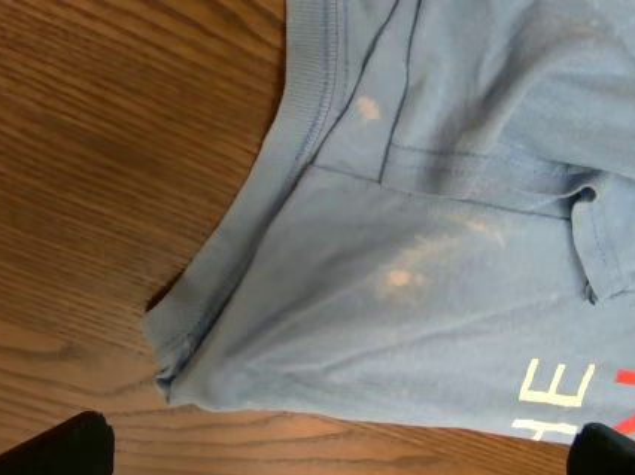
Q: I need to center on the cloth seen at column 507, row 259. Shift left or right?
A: My answer: right.
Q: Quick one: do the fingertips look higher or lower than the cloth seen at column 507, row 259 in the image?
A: The fingertips are lower in the image.
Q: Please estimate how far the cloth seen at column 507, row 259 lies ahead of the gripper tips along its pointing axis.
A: Estimated 115 mm.
